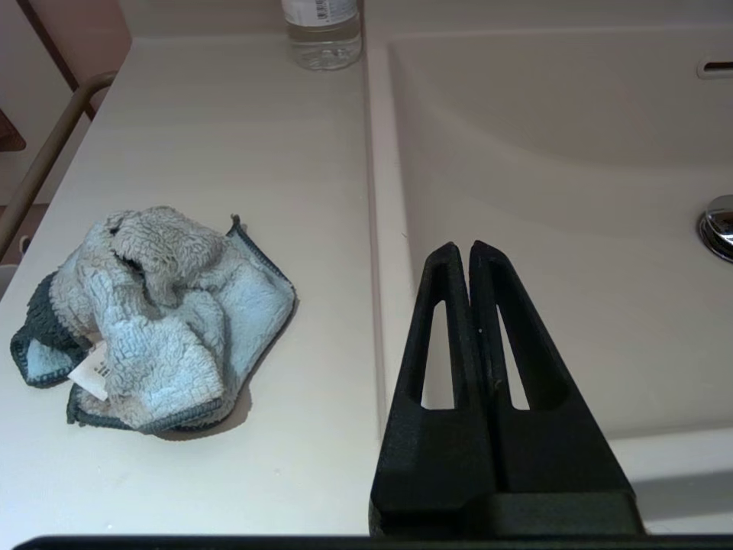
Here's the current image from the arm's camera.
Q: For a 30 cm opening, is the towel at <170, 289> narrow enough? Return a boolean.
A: true
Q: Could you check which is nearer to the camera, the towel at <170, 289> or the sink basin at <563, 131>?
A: towel
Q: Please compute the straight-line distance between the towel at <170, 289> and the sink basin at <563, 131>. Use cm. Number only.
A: 34.5
